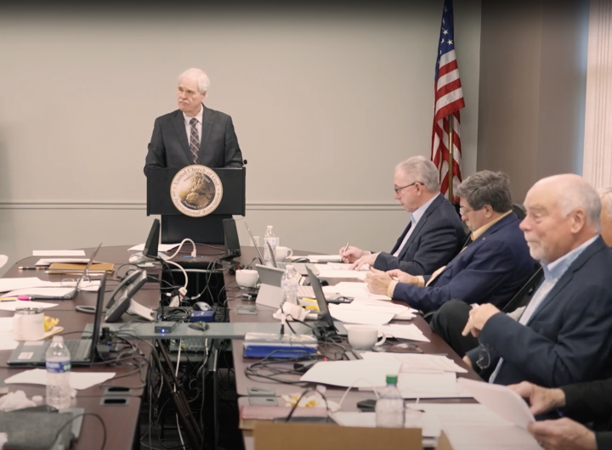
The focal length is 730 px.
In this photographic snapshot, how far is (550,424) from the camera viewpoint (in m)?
1.60

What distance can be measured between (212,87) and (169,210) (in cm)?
277

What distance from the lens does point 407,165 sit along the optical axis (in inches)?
157

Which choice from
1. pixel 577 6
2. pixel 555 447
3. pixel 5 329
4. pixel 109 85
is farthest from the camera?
pixel 109 85

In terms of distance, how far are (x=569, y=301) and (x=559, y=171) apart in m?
3.91

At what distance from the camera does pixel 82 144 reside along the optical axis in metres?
6.90

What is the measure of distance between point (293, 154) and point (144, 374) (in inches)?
206

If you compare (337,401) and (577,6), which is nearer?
(337,401)

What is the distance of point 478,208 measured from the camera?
3223 mm

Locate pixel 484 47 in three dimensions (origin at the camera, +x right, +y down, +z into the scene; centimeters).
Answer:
(172, -170, 701)

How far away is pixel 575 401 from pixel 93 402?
1.20 m

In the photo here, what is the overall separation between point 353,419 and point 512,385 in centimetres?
54

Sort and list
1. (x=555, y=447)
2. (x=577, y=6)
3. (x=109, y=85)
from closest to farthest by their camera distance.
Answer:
(x=555, y=447) < (x=577, y=6) < (x=109, y=85)

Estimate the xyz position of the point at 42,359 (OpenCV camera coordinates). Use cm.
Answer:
(-72, 37, 199)

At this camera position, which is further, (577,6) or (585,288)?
(577,6)

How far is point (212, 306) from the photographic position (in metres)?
3.33

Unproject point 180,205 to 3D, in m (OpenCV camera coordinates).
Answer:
(-0.76, -0.12, 4.44)

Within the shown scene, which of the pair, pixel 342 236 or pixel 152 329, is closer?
pixel 152 329

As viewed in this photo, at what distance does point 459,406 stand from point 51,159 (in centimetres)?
593

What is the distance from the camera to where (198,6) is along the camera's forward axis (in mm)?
6871

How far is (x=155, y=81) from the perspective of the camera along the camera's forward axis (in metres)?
6.89

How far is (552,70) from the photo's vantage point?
569 cm

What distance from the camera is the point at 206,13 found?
6.88 meters
